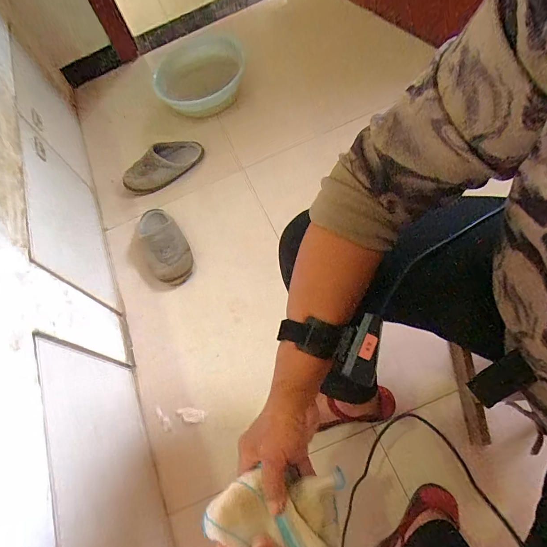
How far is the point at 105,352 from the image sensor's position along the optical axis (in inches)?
28.58

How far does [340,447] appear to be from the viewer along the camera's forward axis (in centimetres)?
67.1

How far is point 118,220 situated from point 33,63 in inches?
31.34

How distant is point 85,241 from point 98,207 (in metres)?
0.12

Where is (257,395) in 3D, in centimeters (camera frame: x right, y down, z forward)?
(-3.8, 28.3, 76.5)

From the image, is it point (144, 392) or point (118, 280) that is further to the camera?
point (118, 280)

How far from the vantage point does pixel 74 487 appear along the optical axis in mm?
502

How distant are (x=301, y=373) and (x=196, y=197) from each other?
81.1cm

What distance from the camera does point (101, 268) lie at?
117.0 cm

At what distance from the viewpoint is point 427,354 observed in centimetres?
72.7

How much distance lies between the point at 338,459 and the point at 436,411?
22.1 cm

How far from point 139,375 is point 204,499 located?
1.048 ft

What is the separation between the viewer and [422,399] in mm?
692

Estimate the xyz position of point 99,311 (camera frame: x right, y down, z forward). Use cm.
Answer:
(-41.0, 8.8, 77.7)

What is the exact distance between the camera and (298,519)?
0.31 metres

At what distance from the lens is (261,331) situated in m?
0.83

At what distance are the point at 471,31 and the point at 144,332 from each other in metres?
0.83

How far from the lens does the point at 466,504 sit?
0.59 metres

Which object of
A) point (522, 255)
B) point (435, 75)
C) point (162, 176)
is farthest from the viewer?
point (162, 176)

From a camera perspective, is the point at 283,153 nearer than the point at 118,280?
No

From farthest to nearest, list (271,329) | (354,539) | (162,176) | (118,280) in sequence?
(162,176), (118,280), (271,329), (354,539)

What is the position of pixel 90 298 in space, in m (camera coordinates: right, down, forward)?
(-0.417, 0.057, 0.755)

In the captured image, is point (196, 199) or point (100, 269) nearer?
point (196, 199)
